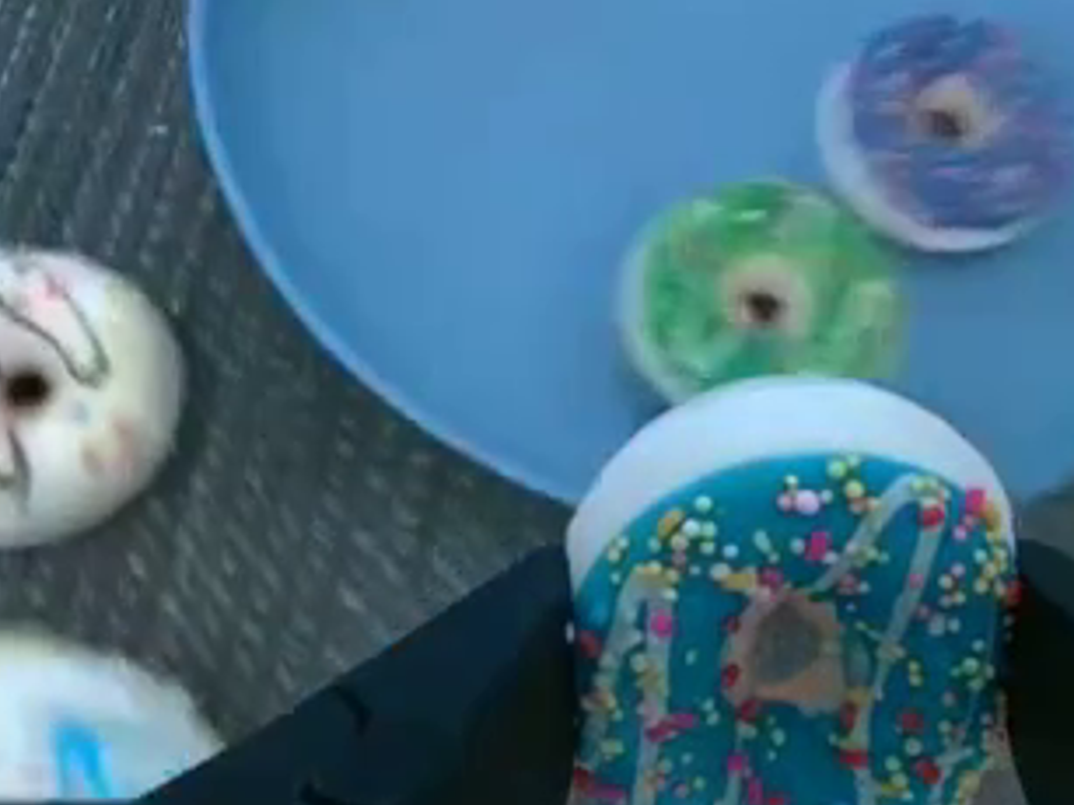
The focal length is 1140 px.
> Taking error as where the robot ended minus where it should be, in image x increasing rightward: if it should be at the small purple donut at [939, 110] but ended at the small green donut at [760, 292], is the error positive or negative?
Negative.
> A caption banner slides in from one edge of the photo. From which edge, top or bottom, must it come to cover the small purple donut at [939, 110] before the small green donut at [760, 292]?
Top.
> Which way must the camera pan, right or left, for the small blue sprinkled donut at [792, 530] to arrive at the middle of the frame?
Right.
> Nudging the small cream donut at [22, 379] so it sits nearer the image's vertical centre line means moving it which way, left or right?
Right.
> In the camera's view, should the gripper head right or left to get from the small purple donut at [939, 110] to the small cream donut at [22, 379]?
Left.
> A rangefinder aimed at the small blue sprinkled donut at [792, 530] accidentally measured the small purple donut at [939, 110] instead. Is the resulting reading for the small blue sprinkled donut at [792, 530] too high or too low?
Too high.
